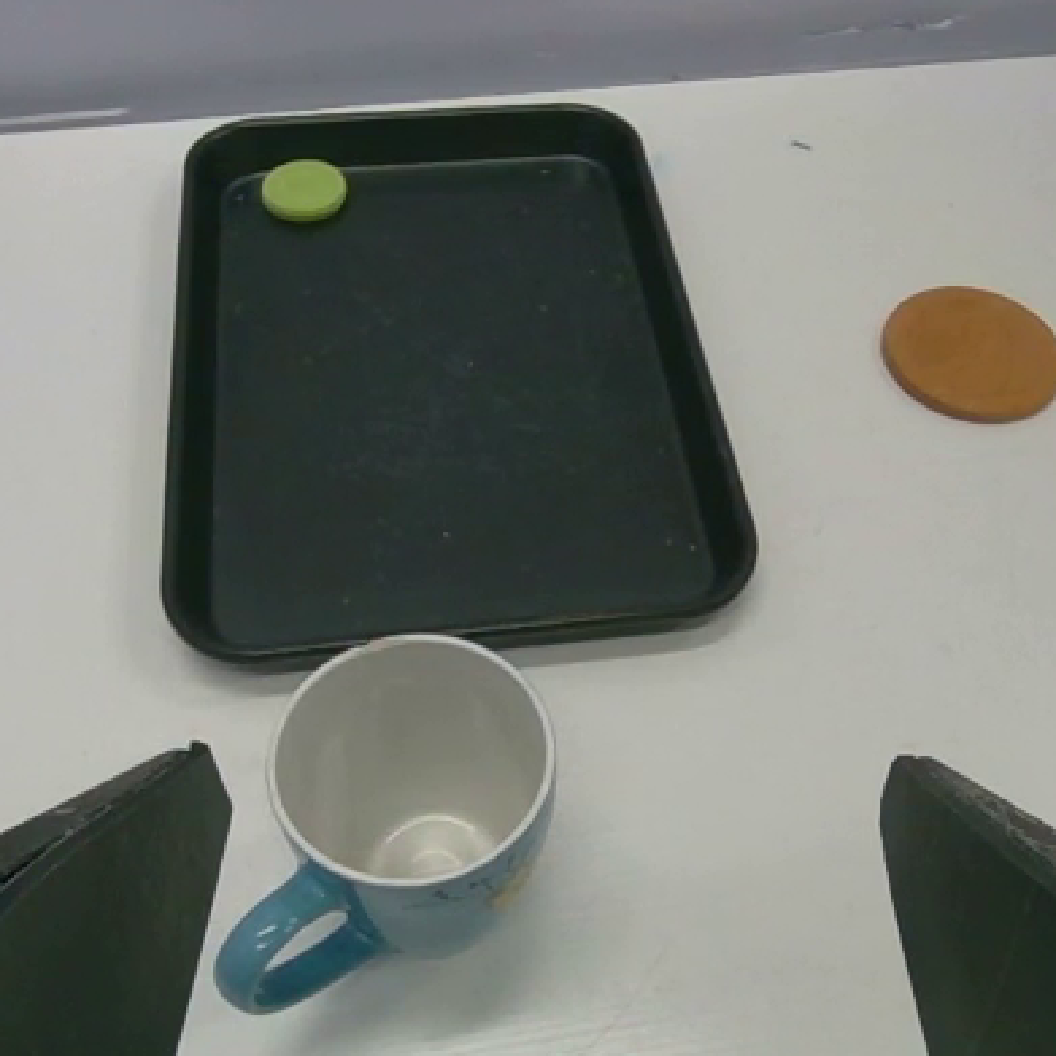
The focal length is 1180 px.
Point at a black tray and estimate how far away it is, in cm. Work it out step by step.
Position in the image: (455, 468)
Opposite edges: (174, 395), (706, 369)
Size in the image = √((706 - 174)² + (395 - 369)²) = 533 px
Actual size ≈ 24.3 cm
Distance = focal length × actual size / size in the image = 1180 × 24.3 / 533 = 53.8 cm
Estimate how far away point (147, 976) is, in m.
0.12
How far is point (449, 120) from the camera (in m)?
0.63
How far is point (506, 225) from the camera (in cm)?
61.6
